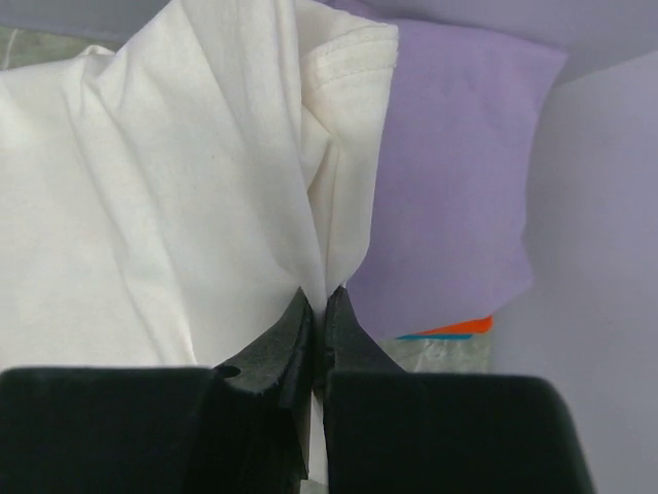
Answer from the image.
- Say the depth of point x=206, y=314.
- 6.7 inches.
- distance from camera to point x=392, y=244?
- 10.2 inches.
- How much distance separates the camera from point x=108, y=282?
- 7.9 inches.
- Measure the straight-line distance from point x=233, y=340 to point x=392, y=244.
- 5.0 inches.
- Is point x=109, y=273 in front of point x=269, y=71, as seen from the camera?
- No.
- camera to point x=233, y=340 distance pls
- 6.6 inches.
